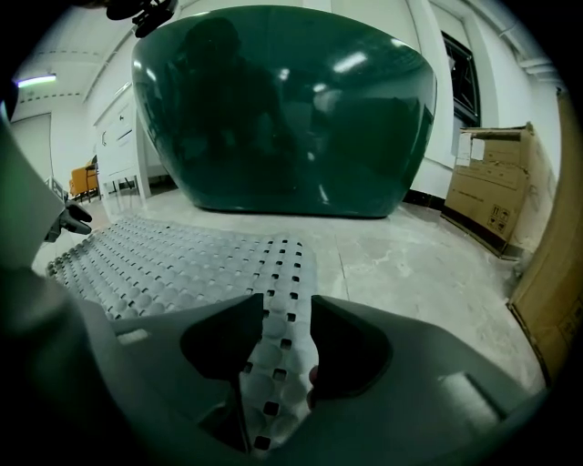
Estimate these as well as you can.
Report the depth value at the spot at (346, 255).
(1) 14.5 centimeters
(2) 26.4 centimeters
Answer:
2
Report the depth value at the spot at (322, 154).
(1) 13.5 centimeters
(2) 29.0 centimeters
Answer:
2
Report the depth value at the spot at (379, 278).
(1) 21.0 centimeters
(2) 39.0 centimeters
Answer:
1
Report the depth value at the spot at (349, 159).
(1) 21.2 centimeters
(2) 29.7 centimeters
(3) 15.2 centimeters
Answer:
2
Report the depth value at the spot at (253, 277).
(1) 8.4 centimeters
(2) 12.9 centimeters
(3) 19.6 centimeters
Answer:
3
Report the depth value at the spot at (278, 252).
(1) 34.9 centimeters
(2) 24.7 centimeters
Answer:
2
